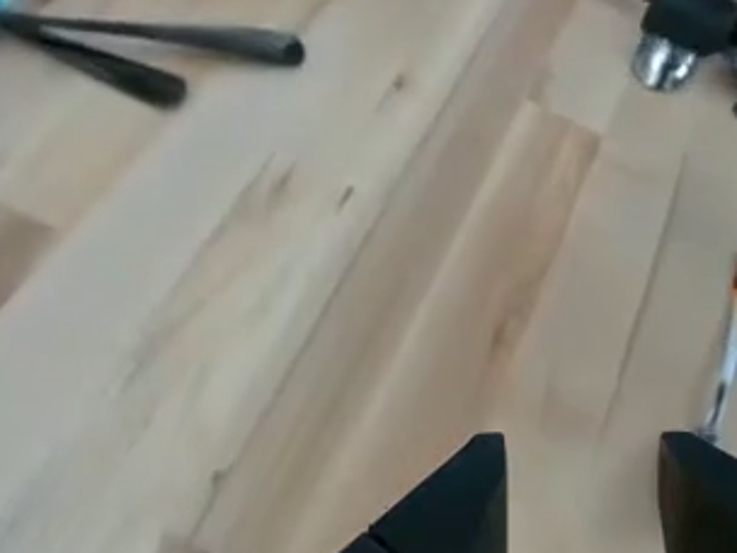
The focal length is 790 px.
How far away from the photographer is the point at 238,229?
334 mm

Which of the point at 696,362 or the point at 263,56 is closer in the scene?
the point at 696,362

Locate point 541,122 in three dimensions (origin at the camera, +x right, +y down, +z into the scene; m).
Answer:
(0.088, -0.078, 0.393)

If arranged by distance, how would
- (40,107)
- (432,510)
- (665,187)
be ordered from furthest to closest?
1. (665,187)
2. (40,107)
3. (432,510)

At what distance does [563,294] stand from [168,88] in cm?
19.4

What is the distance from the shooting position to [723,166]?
39.5 cm

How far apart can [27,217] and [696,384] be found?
10.85 inches

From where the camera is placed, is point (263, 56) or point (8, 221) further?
point (263, 56)

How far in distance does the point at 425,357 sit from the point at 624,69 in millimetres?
220

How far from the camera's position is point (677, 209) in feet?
1.224

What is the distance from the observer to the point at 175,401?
0.955 ft

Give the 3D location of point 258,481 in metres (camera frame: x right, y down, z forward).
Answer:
(-0.037, 0.071, 0.278)

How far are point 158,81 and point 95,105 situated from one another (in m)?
0.028

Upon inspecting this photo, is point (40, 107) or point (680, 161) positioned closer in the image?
point (40, 107)

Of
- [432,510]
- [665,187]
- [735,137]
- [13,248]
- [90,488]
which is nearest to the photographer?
[432,510]

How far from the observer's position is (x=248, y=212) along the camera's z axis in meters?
0.340

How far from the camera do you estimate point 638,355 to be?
0.324 meters

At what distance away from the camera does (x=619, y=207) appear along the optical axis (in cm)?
36.9

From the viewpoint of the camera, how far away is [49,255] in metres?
0.317

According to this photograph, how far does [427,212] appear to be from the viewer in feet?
1.155

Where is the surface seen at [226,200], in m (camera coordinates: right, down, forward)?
(-0.056, -0.031, 0.342)

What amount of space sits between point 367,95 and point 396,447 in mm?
177

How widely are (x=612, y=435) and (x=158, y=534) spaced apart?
17.0cm
